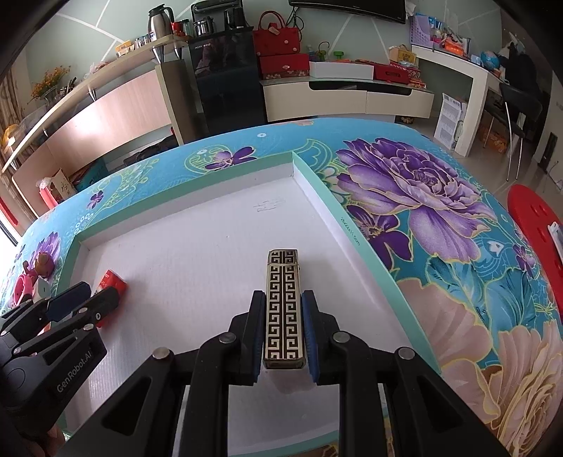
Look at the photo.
How far is point (365, 79) to the blue floral tablecloth located at (440, 197) in millimeters? Tell me briefly. -> Best guess: 1328 millimeters.
How far is point (422, 342) to point (424, 296) in millimeters? Tell me briefly. -> Best guess: 52 millimeters.
How far is point (273, 68) to point (340, 290) in millimeters? Tell me briefly. -> Best guess: 1372 millimeters.
How far is point (370, 203) to point (375, 97) in millimeters? Tell me briefly. -> Best guess: 1363 millimeters.
From where the camera sits, does the blue floral tablecloth located at (440, 197) lie nearer than point (422, 342)? -> no
